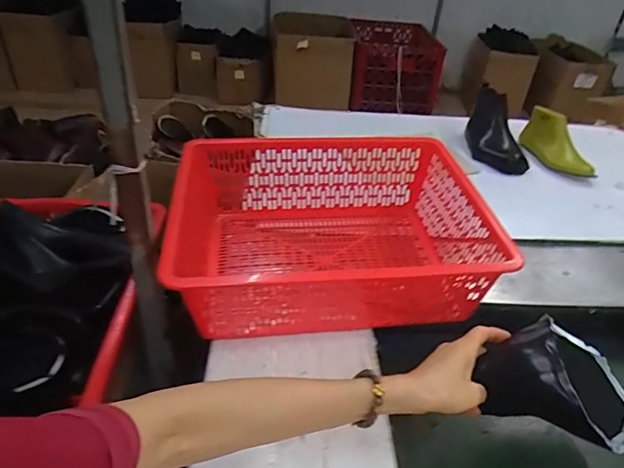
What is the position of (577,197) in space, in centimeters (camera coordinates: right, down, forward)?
(62.0, -8.4, 106.2)

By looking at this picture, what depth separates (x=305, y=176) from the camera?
34.54 inches

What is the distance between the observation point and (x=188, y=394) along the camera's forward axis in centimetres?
40.3

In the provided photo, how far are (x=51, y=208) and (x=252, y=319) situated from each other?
45.5cm

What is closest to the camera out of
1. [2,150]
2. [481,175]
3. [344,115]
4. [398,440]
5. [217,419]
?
[217,419]

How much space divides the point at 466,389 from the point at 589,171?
33.67 inches

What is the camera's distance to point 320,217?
0.916 meters

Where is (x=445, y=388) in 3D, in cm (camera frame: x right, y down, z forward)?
(13.3, 15.4, 45.7)

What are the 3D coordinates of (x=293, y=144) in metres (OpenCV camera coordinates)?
(-0.034, -0.163, 0.845)

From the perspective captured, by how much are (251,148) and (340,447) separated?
521 mm

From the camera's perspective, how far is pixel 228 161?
0.832m

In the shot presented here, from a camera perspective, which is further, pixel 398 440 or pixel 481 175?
pixel 481 175

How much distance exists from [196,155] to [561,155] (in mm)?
868

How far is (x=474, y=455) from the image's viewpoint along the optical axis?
0.593m

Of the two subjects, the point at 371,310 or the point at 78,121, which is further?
the point at 78,121

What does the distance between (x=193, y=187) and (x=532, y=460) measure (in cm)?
68.4

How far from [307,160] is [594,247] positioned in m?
0.604

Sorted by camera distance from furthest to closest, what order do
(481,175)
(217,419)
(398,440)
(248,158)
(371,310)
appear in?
1. (481,175)
2. (248,158)
3. (371,310)
4. (398,440)
5. (217,419)

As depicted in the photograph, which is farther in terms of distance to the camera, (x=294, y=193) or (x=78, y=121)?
(x=78, y=121)

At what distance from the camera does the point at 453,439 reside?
1.981 ft

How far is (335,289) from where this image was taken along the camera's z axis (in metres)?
0.584

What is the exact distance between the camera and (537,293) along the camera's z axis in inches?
31.28

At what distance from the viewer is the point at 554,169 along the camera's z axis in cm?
113.6
